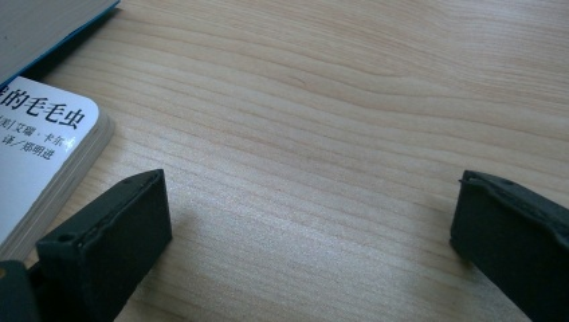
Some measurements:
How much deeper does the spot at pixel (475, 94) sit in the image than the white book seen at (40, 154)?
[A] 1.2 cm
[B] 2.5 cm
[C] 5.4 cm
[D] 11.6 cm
B
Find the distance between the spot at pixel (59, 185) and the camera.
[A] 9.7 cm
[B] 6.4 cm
A
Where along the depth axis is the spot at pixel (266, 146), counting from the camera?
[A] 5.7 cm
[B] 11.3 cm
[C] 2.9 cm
B
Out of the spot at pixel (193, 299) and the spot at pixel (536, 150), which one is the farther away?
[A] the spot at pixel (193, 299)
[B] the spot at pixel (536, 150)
B
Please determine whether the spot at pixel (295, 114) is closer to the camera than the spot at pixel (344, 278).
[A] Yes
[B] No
B
